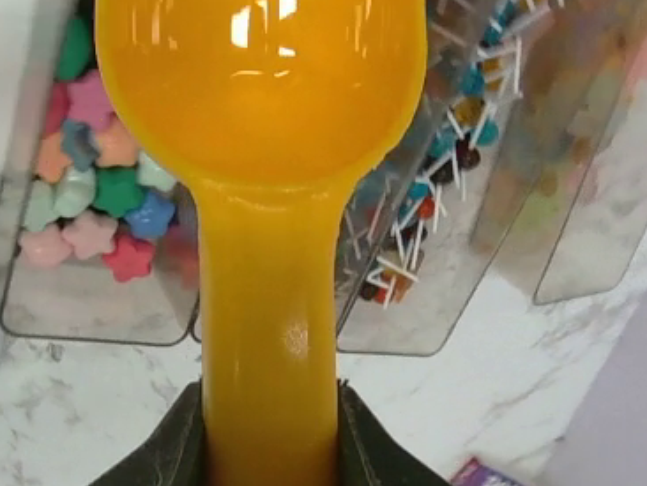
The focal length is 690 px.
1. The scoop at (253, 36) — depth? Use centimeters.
About 11.4 cm.
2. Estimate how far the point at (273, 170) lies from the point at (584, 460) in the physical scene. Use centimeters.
About 61.6 cm.
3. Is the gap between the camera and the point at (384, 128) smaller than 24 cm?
Yes.
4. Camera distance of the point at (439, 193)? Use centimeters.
About 38.6 cm.
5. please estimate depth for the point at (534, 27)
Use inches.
About 14.2 in.
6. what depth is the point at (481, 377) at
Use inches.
About 21.1 in.
